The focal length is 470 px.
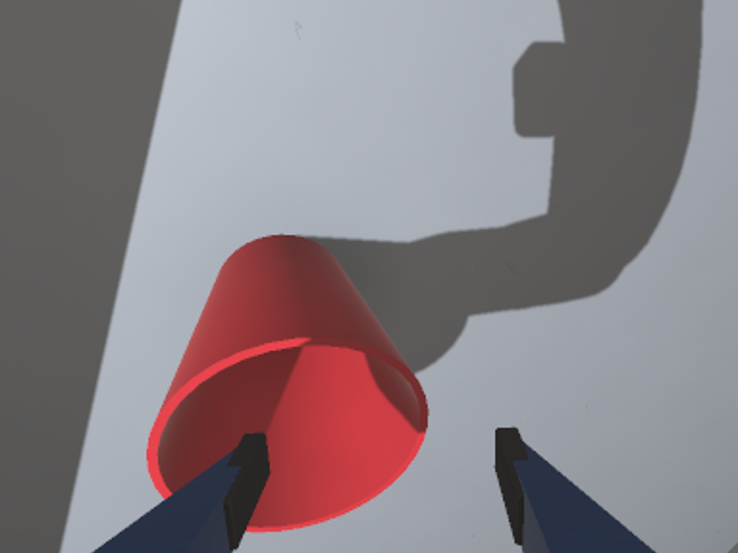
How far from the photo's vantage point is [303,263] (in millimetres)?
196

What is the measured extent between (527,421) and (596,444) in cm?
8.9

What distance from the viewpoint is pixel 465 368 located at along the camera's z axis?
0.302 metres

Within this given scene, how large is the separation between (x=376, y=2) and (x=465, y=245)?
12.5cm

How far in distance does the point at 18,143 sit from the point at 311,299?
5.06 inches

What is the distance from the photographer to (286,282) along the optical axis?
0.175 metres

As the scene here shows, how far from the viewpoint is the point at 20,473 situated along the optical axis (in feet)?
0.877

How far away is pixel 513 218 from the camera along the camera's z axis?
25.1 cm

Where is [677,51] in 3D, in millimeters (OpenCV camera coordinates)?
(155, -113, 220)

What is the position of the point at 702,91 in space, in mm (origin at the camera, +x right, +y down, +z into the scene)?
(179, -99, 235)

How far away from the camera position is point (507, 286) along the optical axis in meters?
0.274

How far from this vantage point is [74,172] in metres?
0.196

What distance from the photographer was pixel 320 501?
0.189 meters
